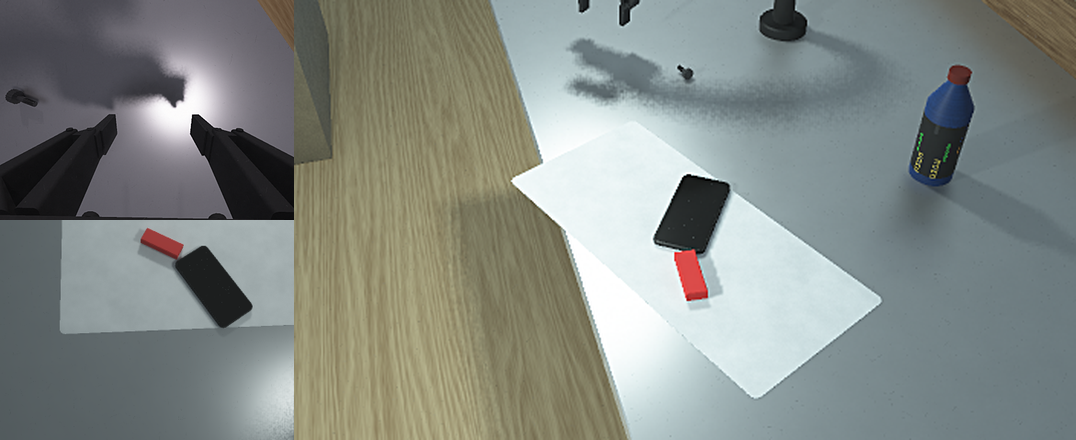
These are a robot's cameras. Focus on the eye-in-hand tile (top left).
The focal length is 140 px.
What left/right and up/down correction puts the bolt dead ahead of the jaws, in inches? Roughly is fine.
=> The offset is 7 inches to the left and 1 inch up.
